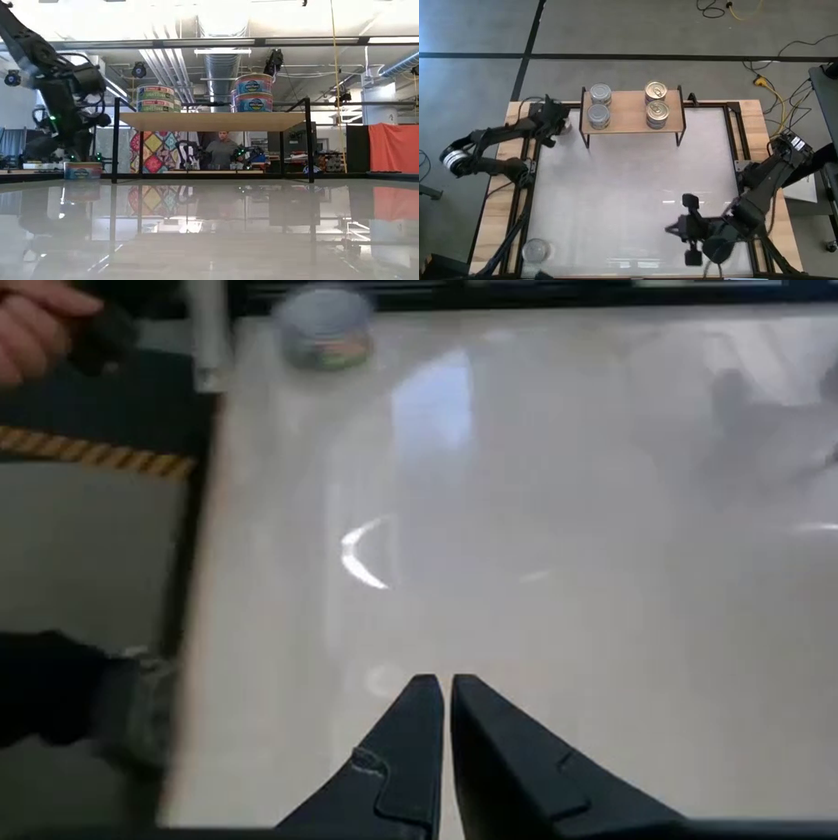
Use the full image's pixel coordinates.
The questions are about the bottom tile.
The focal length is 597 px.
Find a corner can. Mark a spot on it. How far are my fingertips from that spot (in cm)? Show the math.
Where the fingertips would meet: pixel (456, 709), depth ~ 10.9 cm
Corner can: pixel (324, 322), depth ~ 52.6 cm
Ahead = object depth - fingertip depth = 52.6 - 10.9 = 41.7 cm
Right of the fingertips ~ -7.6 cm
Down from the fingertips ~ -27.2 cm
Total distance = sqrt(ahead**2 + right**2 + down**2) = sqrt(41.7**2 + (-7.6)**2 + (-27.2)**2) = 50.4 cm
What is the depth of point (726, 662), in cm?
39.2
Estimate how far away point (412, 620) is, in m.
0.405
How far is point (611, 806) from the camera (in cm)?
6.2
